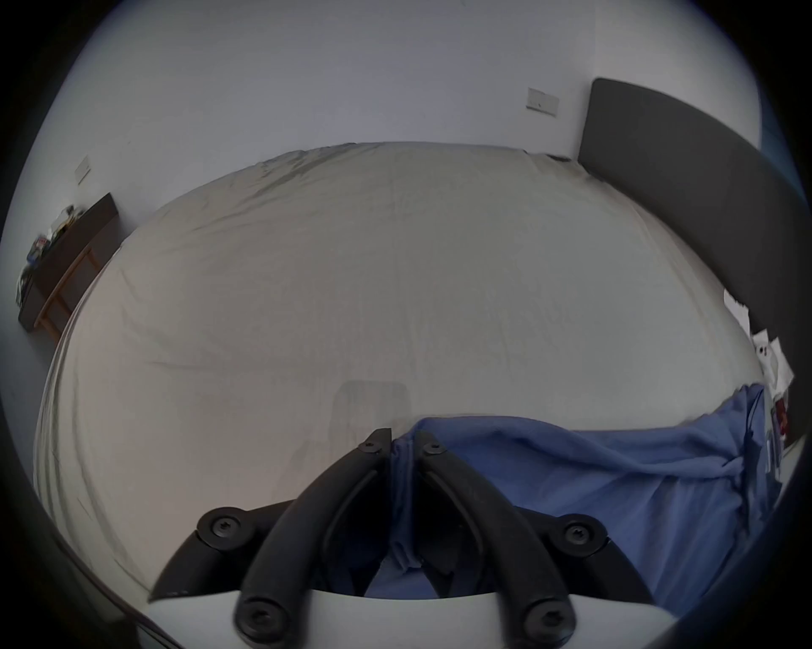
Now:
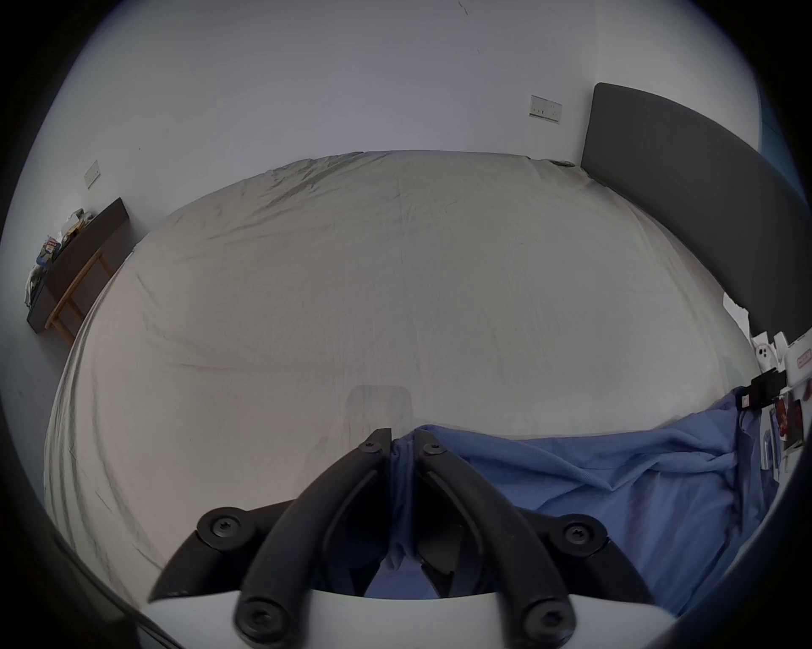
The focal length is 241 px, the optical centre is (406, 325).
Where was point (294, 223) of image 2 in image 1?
[281, 212]
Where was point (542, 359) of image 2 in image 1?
[552, 357]
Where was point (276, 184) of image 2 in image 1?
[265, 175]
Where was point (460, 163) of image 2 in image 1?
[456, 154]
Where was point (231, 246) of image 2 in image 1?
[214, 237]
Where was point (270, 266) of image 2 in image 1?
[252, 256]
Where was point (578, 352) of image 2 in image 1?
[589, 348]
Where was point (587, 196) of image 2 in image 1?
[586, 189]
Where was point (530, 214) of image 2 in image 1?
[530, 204]
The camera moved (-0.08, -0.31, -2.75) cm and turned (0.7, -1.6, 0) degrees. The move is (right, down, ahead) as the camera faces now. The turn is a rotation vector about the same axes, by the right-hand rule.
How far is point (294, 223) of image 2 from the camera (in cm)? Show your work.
In image 1: (281, 212)
Lens distortion: too large to triangulate
Estimated depth ≈ 37.0 cm
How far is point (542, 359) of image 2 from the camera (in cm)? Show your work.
In image 1: (552, 357)
Lens distortion: too large to triangulate
Estimated depth ≈ 19.1 cm
